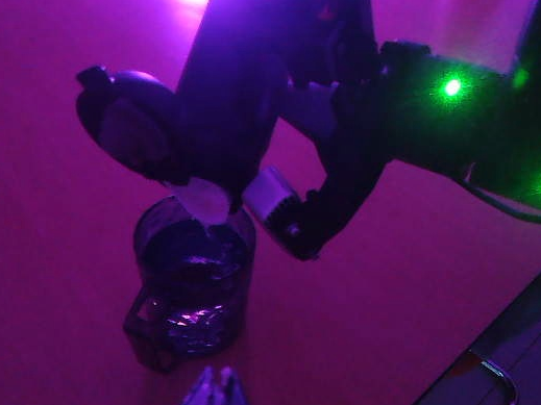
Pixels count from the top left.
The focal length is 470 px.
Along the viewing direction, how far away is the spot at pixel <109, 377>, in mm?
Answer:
Around 327 millimetres
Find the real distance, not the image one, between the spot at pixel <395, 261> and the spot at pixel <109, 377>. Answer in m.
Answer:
Around 0.246 metres
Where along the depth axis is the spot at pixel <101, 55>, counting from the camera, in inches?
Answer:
Around 23.9 inches
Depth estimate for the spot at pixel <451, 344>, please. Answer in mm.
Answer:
Around 365 millimetres
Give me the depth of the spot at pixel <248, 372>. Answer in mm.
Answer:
Around 337 millimetres
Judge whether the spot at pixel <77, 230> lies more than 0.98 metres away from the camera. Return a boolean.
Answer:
False
